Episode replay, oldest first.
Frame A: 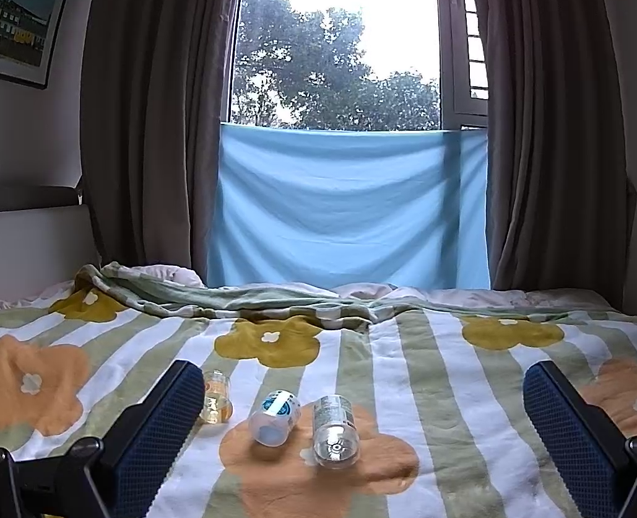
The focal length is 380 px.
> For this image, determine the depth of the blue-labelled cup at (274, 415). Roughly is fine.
roughly 503 millimetres
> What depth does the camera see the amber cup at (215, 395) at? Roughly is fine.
roughly 557 millimetres
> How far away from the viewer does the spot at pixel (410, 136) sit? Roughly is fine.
roughly 1361 millimetres
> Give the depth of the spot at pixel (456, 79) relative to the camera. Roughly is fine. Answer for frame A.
roughly 1337 millimetres
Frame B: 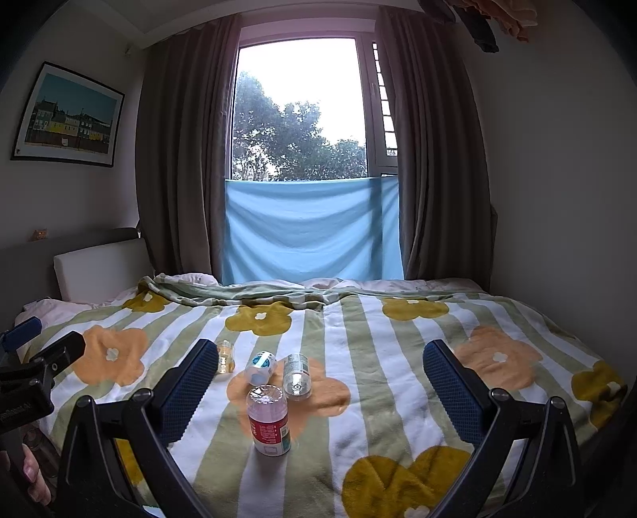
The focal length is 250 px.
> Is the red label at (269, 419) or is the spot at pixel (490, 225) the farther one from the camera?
the spot at pixel (490, 225)
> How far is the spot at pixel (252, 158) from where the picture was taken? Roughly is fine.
roughly 1339 millimetres
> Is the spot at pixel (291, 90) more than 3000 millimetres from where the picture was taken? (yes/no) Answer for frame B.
no
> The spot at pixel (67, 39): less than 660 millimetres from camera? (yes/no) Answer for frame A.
no
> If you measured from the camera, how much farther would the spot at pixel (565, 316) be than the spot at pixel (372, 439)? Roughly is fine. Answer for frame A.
roughly 356 millimetres
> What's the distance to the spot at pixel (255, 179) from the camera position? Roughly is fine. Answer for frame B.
roughly 1369 millimetres
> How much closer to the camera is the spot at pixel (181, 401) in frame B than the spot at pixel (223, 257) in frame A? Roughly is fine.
1409 millimetres
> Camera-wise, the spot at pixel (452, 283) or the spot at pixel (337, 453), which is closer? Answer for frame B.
the spot at pixel (337, 453)
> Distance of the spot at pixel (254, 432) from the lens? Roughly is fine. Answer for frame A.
roughly 505 millimetres
